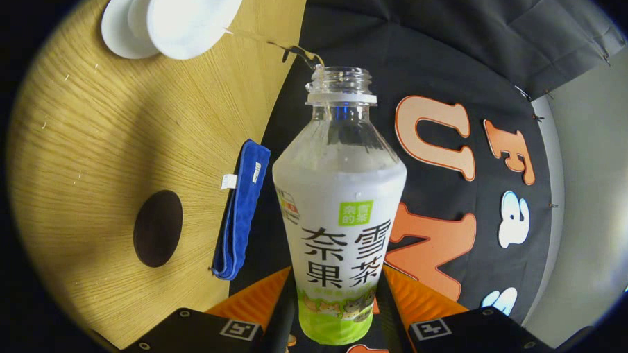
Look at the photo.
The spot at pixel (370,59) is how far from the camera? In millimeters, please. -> 654 mm
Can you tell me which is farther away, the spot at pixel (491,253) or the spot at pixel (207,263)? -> The spot at pixel (491,253)
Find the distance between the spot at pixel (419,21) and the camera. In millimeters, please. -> 594 mm
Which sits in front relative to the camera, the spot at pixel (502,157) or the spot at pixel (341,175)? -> The spot at pixel (341,175)
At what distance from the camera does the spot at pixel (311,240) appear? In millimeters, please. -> 88 mm
